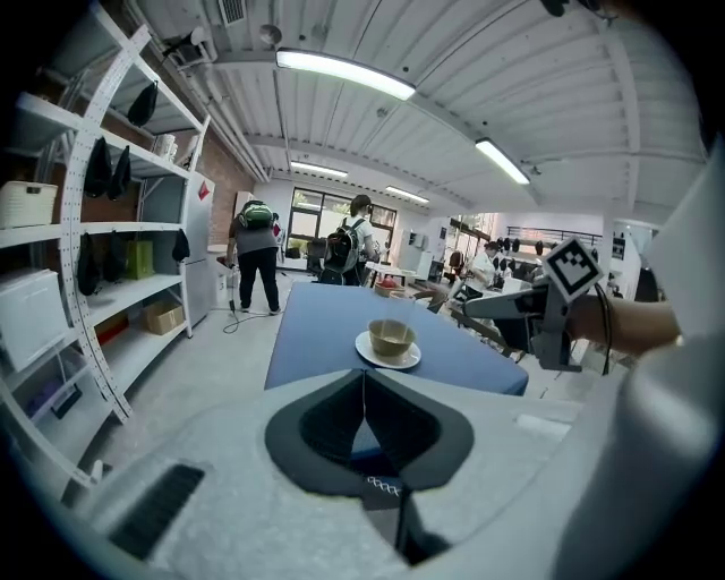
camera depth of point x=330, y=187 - 4.7 m
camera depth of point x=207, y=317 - 1.6 m
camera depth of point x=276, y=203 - 4.4 m
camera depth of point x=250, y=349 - 1.4 m
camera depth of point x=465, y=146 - 2.0 m
